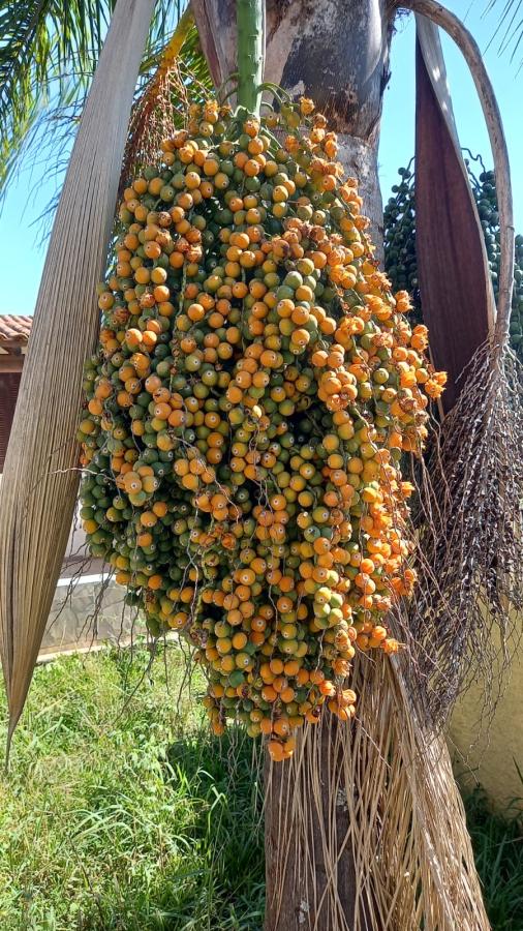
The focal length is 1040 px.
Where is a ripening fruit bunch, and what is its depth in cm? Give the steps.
Location: (254, 419)
Endpoints: (228, 109), (275, 755)
Span in the image = sqrt((275 - 228)**2 + (755 - 109)**2) = 648 px
True span ~ 86.0 cm
Depth = focal length * true span / span in the image = 1040 * 86.0 / 648 = 138.0 cm
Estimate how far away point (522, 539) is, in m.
1.775
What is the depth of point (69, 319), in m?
1.539
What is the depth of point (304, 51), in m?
1.752
